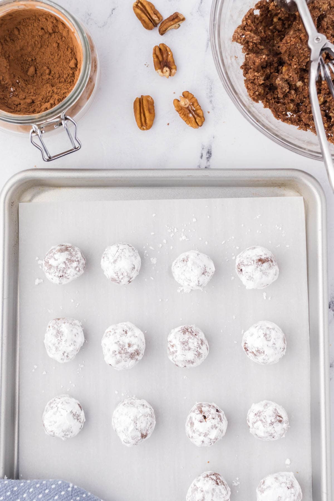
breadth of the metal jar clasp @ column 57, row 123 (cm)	3
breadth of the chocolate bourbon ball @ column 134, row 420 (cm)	3
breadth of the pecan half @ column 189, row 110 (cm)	2
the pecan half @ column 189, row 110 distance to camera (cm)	52
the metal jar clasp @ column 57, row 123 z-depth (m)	0.48
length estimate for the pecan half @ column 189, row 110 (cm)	3
